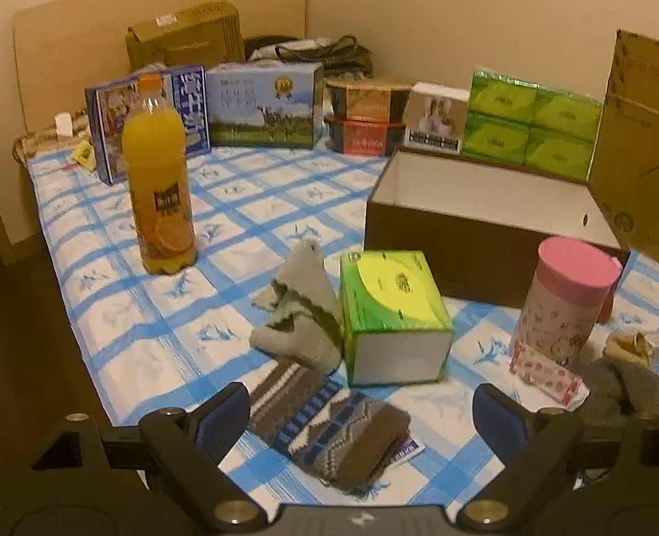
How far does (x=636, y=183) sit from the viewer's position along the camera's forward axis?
2.033ft

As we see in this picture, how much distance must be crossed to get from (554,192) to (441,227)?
30.6cm

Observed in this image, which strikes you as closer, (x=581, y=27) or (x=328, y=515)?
(x=328, y=515)

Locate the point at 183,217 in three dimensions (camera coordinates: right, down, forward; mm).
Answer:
(-203, -71, 565)

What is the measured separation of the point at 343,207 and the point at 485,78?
38.0 cm

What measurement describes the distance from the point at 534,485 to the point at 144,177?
0.55 metres

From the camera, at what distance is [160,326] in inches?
19.29

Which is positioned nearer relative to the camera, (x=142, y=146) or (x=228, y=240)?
(x=142, y=146)

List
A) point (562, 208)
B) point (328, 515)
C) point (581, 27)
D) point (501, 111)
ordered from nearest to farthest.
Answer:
point (328, 515) → point (562, 208) → point (501, 111) → point (581, 27)

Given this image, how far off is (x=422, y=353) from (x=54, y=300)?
1.46 m

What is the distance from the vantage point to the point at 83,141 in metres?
1.03

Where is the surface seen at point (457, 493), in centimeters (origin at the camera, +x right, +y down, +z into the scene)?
(10.7, 19.3, 31.8)

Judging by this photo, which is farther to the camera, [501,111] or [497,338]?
[501,111]

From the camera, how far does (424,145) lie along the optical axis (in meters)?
0.89

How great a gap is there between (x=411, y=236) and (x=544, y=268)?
0.18 meters

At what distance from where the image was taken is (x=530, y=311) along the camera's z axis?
1.362ft

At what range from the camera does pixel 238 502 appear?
6.1 centimetres

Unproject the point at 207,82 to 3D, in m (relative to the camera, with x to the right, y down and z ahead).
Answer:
(-0.305, -0.456, 0.958)

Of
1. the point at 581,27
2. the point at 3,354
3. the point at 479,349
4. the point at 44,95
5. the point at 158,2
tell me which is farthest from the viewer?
the point at 158,2

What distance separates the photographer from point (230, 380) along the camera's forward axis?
1.398 ft

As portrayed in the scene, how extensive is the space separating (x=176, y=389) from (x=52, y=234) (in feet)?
1.67

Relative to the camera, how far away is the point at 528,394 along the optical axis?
39.5cm

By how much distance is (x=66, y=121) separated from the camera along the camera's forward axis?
4.069 ft
